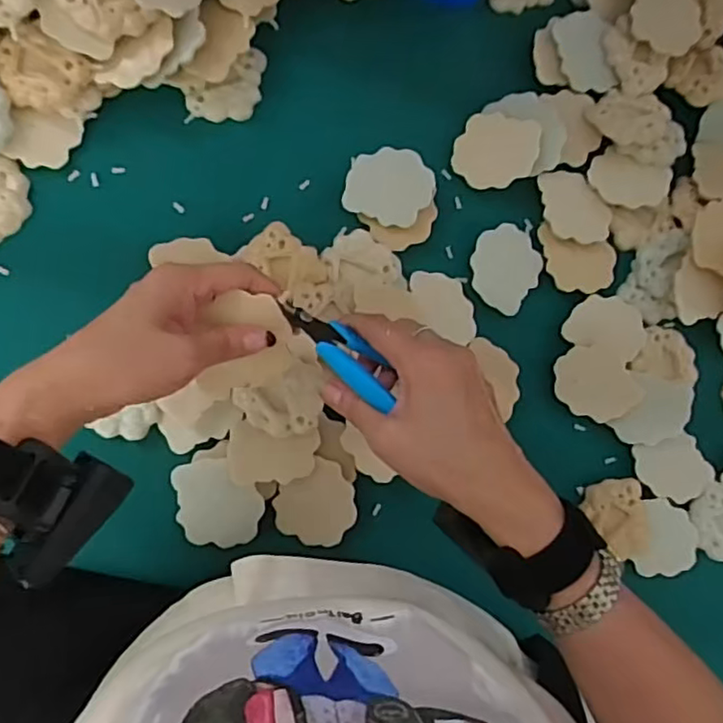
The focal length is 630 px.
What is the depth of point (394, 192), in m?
0.471
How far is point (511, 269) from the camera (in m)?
0.493
